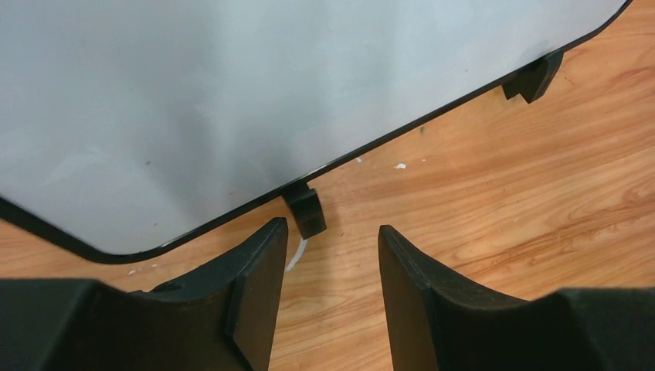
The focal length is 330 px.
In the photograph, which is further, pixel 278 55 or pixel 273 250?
pixel 273 250

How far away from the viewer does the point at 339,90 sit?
11.8 cm

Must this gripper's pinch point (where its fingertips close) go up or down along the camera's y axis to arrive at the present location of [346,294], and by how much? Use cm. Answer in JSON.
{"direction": "down", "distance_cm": 4.1}

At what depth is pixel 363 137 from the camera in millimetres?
151

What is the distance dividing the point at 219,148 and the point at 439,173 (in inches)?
5.45

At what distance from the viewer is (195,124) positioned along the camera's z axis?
96 mm

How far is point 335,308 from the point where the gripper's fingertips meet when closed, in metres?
0.060

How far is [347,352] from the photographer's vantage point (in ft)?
0.616

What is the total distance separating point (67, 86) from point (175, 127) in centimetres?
2.6

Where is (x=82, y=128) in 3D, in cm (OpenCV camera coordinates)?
(-6.0, -1.4, 7.9)

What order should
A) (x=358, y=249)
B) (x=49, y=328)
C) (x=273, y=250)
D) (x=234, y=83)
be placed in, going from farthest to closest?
(x=358, y=249) > (x=273, y=250) > (x=234, y=83) > (x=49, y=328)

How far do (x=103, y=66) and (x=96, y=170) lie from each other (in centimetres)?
3.3

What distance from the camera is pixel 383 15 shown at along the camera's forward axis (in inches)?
3.98

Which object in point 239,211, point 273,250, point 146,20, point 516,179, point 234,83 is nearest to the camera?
point 146,20

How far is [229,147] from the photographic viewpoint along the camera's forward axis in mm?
111

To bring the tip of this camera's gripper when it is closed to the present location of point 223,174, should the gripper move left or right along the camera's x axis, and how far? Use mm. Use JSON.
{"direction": "left", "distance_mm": 38}

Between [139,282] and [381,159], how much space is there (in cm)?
13.9

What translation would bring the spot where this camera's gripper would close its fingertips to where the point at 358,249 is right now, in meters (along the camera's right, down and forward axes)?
(0.015, 0.015, 0.039)

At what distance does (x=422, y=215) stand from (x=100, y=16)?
174mm

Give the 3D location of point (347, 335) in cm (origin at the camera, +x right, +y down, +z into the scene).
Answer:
(0.8, 8.3, 18.7)

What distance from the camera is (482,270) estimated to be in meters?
0.212

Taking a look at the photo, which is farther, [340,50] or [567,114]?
[567,114]

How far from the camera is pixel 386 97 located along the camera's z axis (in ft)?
0.450

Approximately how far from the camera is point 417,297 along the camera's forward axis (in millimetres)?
78

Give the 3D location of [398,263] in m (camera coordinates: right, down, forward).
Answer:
(0.020, 0.022, 0.099)

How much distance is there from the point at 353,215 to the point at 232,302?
121 millimetres
